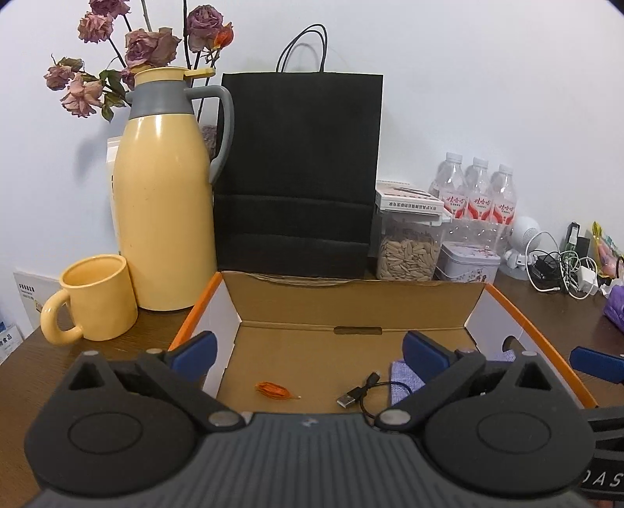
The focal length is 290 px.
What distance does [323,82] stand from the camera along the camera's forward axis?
378 millimetres

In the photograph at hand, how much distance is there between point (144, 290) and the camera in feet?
1.080

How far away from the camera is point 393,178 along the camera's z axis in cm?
53.1

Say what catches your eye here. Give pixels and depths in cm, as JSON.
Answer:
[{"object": "lilac woven cloth", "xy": [402, 375], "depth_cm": 25.7}, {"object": "small orange dried petal", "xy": [273, 390], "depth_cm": 23.4}, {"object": "yellow mug", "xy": [93, 301], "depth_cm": 25.6}, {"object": "yellow thermos jug", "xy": [164, 203], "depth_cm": 30.6}, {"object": "black paper bag", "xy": [300, 176], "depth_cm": 43.1}, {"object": "tin", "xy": [468, 262], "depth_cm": 43.9}]

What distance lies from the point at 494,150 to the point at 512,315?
394 mm

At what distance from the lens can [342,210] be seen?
440 millimetres

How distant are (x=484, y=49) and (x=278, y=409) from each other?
0.698m

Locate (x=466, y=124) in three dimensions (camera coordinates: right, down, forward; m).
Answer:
(0.304, -0.256, 0.478)

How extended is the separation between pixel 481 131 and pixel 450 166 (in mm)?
117

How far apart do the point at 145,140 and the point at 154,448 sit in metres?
0.338

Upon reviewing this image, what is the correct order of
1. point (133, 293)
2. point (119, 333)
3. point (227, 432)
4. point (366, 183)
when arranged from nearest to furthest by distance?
point (227, 432) < point (119, 333) < point (133, 293) < point (366, 183)

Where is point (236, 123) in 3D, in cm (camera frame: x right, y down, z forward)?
(-11.6, -20.2, 41.3)

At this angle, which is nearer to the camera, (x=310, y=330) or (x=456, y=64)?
(x=310, y=330)

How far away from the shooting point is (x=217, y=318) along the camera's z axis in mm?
273

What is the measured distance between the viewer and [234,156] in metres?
0.429

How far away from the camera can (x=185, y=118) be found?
0.306m

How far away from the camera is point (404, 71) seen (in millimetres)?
451

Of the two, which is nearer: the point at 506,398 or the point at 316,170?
the point at 506,398
